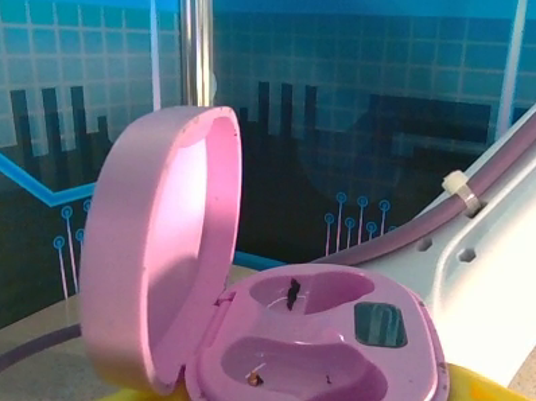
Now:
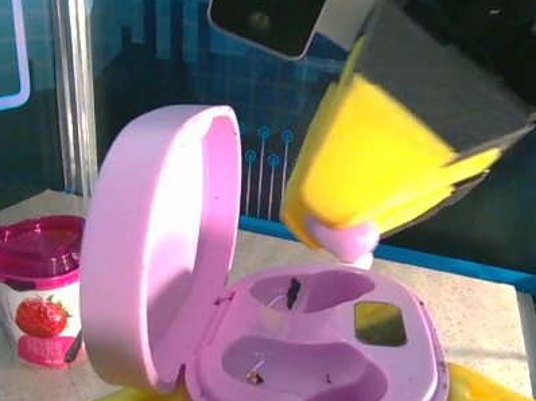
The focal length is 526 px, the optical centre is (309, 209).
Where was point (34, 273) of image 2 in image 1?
hidden
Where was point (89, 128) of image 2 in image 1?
hidden
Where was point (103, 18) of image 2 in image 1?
[224, 100]
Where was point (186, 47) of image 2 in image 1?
[294, 125]
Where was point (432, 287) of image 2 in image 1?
[525, 359]
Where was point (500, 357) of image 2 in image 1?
out of view
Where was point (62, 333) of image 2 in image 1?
hidden
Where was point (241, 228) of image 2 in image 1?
hidden
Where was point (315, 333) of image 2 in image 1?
moved
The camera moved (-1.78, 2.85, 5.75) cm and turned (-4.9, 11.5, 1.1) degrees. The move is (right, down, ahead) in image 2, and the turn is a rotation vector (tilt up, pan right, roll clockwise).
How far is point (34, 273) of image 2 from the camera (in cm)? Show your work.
In image 1: hidden, so can't triangulate
Depth ≈ 40.3 cm
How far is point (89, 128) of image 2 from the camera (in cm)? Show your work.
In image 1: hidden, so can't triangulate
Depth ≈ 82.9 cm
